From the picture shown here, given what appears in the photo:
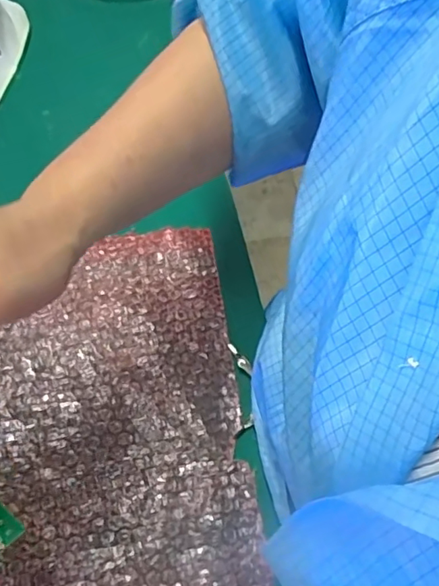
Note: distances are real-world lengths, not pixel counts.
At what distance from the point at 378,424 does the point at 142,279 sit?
0.308 meters

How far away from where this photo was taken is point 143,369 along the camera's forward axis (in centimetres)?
41.3

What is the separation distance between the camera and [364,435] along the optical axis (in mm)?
185

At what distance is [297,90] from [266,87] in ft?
0.063

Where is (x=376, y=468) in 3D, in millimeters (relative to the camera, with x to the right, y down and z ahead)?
(54, 61, 177)

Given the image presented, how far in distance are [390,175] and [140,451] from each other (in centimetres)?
27.7

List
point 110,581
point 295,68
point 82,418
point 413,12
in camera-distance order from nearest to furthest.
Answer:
point 413,12
point 295,68
point 110,581
point 82,418

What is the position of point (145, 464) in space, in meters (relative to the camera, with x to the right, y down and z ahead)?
(-0.055, 0.128, 0.378)

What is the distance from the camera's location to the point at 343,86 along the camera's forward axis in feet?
0.775

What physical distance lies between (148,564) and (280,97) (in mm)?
309

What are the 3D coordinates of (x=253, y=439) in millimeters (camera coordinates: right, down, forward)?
(26, 113, 392)

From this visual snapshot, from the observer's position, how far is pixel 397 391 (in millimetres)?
177

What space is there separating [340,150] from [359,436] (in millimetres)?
128

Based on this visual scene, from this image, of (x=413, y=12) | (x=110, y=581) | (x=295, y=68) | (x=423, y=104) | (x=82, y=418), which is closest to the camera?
(x=423, y=104)

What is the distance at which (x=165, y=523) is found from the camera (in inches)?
14.10

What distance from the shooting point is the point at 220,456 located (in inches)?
15.20

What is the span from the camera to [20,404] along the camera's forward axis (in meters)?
0.393

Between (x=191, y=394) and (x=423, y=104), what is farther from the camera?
(x=191, y=394)

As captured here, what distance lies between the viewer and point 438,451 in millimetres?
162

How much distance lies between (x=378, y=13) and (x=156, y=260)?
287 millimetres

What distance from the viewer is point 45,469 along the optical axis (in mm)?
370

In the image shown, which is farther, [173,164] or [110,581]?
[110,581]

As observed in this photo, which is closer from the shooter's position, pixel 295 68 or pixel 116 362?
pixel 295 68
